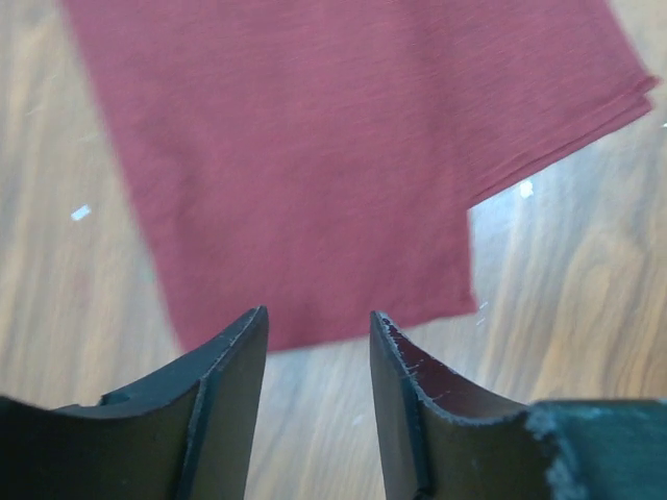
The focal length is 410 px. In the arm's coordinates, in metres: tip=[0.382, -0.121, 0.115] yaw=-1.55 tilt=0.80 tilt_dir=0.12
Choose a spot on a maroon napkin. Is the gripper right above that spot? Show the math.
Maroon napkin: pixel (309, 146)
Going straight down, the gripper lands at: (341, 286)
Gap right in the picture ≈ -0.019 m
Gap up in the picture ≈ 0.084 m
Picture right, in the arm's axes = (cos(yaw), sin(yaw)) = (cos(-1.55), sin(-1.55)) = (0.021, -1.000)
Picture up, in the arm's axes = (-sin(yaw), cos(yaw)) = (1.000, 0.021)
Move = gap right · picture right + gap up · picture up = -0.019 · (0.021, -1.000) + 0.084 · (1.000, 0.021) = (0.084, 0.021) m
New position = tip + move = (0.382, -0.121) + (0.084, 0.021) = (0.466, -0.100) m
Length of the move = √(0.084² + 0.021²) = 0.087 m
Lined up (within 0.02 m)? 0.087 ≥ 0.02, so no
